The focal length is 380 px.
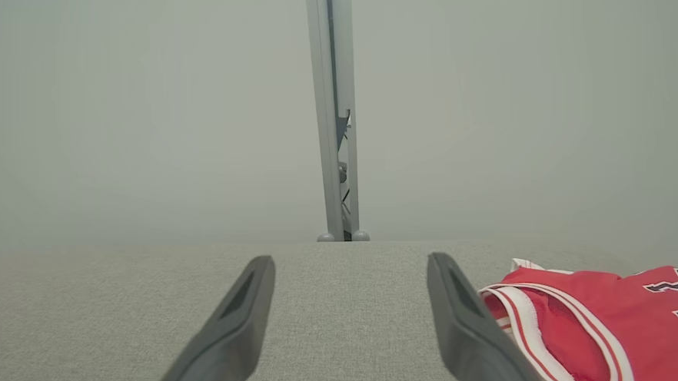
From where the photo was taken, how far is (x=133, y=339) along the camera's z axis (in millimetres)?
343

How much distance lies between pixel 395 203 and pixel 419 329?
0.488 meters

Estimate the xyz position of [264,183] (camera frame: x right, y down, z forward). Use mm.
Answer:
(-160, -15, 809)

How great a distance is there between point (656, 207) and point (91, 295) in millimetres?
1010

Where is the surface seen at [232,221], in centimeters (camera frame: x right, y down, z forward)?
(-23.7, 6.9, 83.9)

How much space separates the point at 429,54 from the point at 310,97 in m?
0.232

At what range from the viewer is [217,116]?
77.0 cm

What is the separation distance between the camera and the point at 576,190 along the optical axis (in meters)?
0.766

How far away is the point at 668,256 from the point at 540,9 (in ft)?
2.002

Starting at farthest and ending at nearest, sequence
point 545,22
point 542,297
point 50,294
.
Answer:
point 545,22, point 50,294, point 542,297

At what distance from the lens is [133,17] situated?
2.367 feet

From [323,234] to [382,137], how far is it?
0.251 metres

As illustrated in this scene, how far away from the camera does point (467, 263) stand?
0.438 meters

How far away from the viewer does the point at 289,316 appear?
1.191 ft

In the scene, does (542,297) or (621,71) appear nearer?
(542,297)

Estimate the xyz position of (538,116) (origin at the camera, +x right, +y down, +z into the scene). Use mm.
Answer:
(378, -141, 725)

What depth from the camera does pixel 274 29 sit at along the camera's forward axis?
2.357 feet

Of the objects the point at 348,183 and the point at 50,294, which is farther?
the point at 348,183

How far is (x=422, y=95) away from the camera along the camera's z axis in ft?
2.407

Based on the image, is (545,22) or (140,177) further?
(140,177)

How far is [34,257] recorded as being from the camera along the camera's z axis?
556mm

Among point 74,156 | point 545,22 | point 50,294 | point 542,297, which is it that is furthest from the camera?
point 74,156

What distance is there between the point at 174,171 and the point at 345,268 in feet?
1.717
